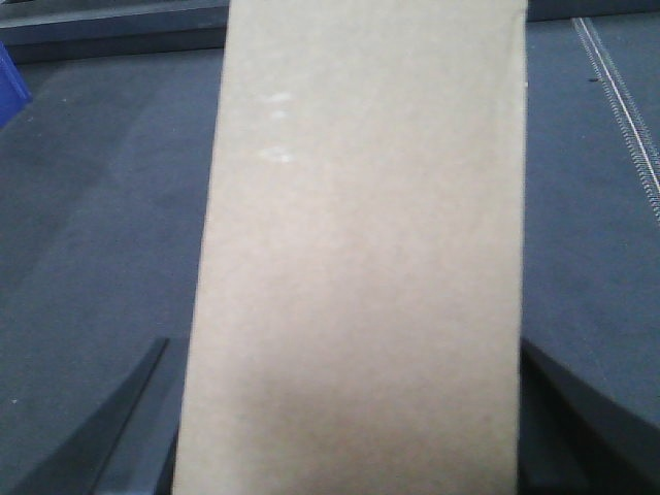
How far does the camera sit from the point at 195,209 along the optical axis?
0.641m

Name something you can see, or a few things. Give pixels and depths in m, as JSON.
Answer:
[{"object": "dark conveyor belt", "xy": [92, 205], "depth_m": 0.696}, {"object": "plain tan cardboard box", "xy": [356, 238], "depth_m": 0.079}]

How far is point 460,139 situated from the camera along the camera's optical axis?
79 millimetres

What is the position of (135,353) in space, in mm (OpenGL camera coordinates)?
(-184, -116, -488)

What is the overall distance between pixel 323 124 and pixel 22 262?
0.672 metres

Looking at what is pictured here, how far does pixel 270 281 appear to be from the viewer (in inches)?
3.11

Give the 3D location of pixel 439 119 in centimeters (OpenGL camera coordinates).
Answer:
(1.7, 1.7, -8.0)

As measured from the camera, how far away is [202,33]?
1011 mm

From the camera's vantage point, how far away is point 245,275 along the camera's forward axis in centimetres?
8.0

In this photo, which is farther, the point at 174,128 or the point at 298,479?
the point at 174,128

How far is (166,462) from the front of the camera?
0.247ft

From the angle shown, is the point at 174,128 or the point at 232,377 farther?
the point at 174,128

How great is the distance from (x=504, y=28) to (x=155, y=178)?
0.689 m

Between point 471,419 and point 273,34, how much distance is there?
0.222 ft

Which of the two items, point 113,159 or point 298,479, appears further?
point 113,159

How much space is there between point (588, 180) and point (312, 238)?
0.578 metres

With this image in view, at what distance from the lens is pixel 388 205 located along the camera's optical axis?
0.079 m

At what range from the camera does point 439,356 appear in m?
0.077
